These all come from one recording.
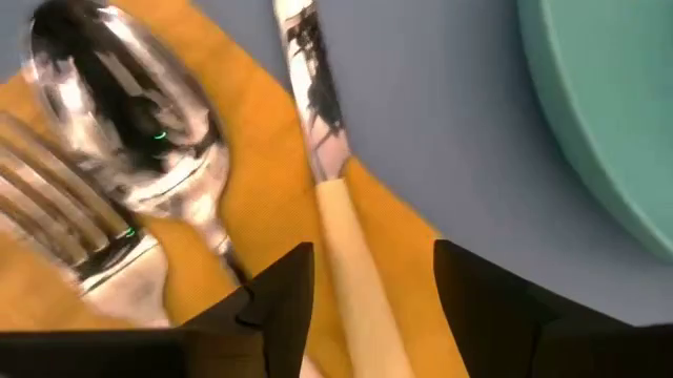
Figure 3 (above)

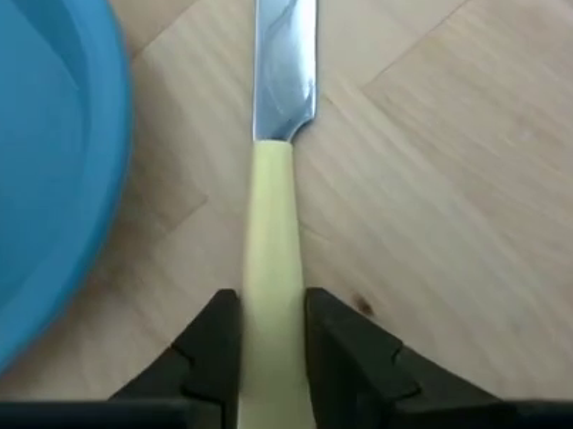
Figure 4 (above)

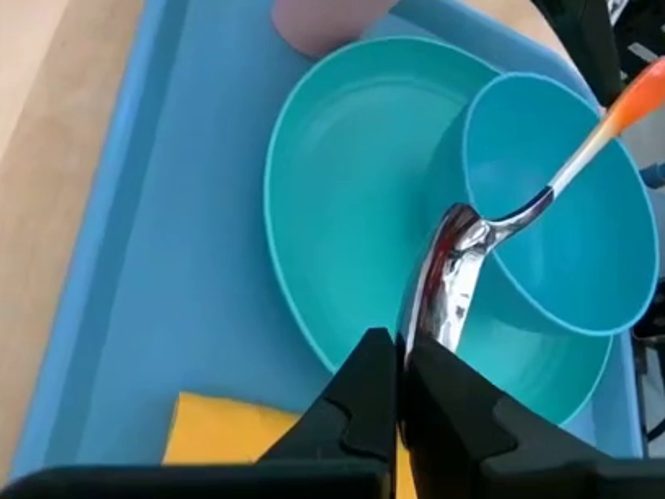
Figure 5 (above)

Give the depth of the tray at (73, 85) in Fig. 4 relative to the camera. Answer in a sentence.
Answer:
From the look of it, the tray at (73, 85) in Fig. 4 is 4.7 in from the camera.
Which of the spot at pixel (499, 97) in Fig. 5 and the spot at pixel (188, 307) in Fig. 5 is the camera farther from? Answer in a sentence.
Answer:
Between the spot at pixel (188, 307) in Fig. 5 and the spot at pixel (499, 97) in Fig. 5, the one that lies farther from the camera is the spot at pixel (499, 97) in Fig. 5.
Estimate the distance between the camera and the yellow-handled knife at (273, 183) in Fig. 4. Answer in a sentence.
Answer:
Seen from the camera, the yellow-handled knife at (273, 183) in Fig. 4 lies at a depth of 4.0 in.
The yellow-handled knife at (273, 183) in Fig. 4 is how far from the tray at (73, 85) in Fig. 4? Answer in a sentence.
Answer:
The real-world distance between the tray at (73, 85) in Fig. 4 and the yellow-handled knife at (273, 183) in Fig. 4 is approximately 2.5 in.
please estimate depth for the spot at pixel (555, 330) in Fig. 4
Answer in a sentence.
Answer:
From the look of it, the spot at pixel (555, 330) in Fig. 4 is 3.8 in from the camera.
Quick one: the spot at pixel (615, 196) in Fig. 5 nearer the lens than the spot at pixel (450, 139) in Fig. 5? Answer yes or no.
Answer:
No.
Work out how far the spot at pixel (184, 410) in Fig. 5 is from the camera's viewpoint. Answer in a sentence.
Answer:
The range from the camera to the spot at pixel (184, 410) in Fig. 5 is 8.8 in.
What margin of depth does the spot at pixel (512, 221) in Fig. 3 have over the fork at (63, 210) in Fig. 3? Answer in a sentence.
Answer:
Along the optical axis, the spot at pixel (512, 221) in Fig. 3 is offset behind the fork at (63, 210) in Fig. 3 by 1.6 in.
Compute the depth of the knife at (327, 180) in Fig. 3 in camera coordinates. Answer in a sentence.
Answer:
The z-distance from the camera to the knife at (327, 180) in Fig. 3 is 4.4 in.
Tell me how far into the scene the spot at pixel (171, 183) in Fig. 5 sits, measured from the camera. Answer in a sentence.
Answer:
From where the picture was taken, the spot at pixel (171, 183) in Fig. 5 is about 10.3 in away.
